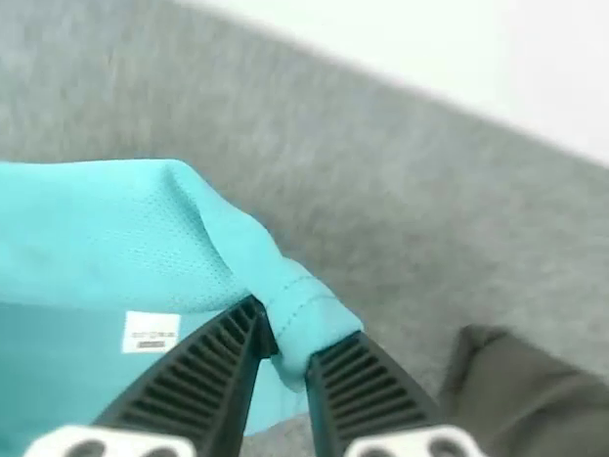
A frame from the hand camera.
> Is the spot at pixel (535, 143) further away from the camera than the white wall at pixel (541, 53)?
yes
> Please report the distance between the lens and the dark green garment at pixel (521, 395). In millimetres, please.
337 mm from the camera.
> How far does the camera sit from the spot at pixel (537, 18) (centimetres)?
The spot at pixel (537, 18) sits about 34.8 cm away.
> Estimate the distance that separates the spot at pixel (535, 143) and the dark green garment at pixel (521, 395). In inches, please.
Close to 9.7 in.
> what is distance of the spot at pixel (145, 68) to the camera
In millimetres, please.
Estimated at 388 mm.
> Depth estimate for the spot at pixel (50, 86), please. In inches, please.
About 14.5 in from the camera.
